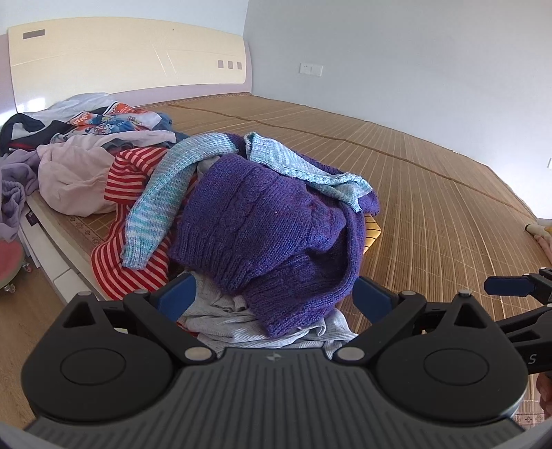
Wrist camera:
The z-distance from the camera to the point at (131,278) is twenty-six centimetres.
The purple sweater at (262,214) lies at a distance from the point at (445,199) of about sixty centimetres.
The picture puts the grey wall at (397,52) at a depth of one hundred thirty-seven centimetres.
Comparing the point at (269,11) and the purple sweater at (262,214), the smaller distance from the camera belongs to the purple sweater at (262,214).
